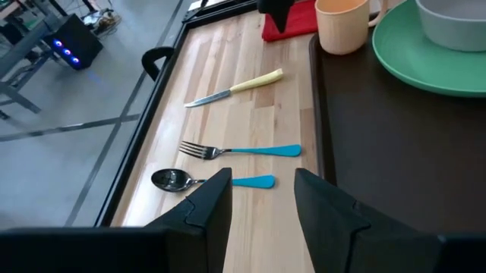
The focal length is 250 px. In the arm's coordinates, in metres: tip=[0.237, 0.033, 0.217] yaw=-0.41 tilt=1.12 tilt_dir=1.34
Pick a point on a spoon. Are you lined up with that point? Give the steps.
Spoon: pixel (171, 179)
Spot straight below the gripper: below the image
Gap right in the image: about -0.202 m
Gap up in the image: about 0.156 m
Image right, in the arm's axes = (cos(yaw), sin(yaw)) = (cos(-0.41), sin(-0.41)) = (0.917, -0.399)
Image up, in the arm's axes = (-sin(yaw), cos(yaw)) = (0.399, 0.917)
Move = gap right * image right + gap up * image up = -0.202 * (0.917, -0.399) + 0.156 * (0.399, 0.917) = (-0.123, 0.224) m
New position = tip + move = (0.237, 0.033) + (-0.123, 0.224) = (0.114, 0.257) m
Distance to move = sqrt((-0.123)^2 + 0.224^2) = 0.256 m
Lined up (within 0.02 m)? 0.256 >= 0.02, so no
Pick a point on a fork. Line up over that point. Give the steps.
Fork: pixel (198, 151)
Spot straight below the gripper: below the image
Gap right in the image: about -0.167 m
Gap up in the image: about 0.213 m
Image right, in the arm's axes = (cos(yaw), sin(yaw)) = (cos(-0.41), sin(-0.41)) = (0.917, -0.399)
Image up, in the arm's axes = (-sin(yaw), cos(yaw)) = (0.399, 0.917)
Move = gap right * image right + gap up * image up = -0.167 * (0.917, -0.399) + 0.213 * (0.399, 0.917) = (-0.068, 0.262) m
New position = tip + move = (0.237, 0.033) + (-0.068, 0.262) = (0.169, 0.295) m
Distance to move = sqrt((-0.068)^2 + 0.262^2) = 0.271 m
Lined up before moving (within 0.02 m)? 0.271 >= 0.02, so no
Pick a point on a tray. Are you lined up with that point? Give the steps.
Tray: pixel (402, 139)
Spot straight below the gripper: below the image
Gap right in the image: about 0.135 m
Gap up in the image: about 0.157 m
Image right, in the arm's axes = (cos(yaw), sin(yaw)) = (cos(-0.41), sin(-0.41)) = (0.917, -0.399)
Image up, in the arm's axes = (-sin(yaw), cos(yaw)) = (0.399, 0.917)
Move = gap right * image right + gap up * image up = 0.135 * (0.917, -0.399) + 0.157 * (0.399, 0.917) = (0.186, 0.090) m
New position = tip + move = (0.237, 0.033) + (0.186, 0.090) = (0.423, 0.123) m
Distance to move = sqrt(0.186^2 + 0.090^2) = 0.207 m
Lined up (within 0.02 m)? 0.207 >= 0.02, so no
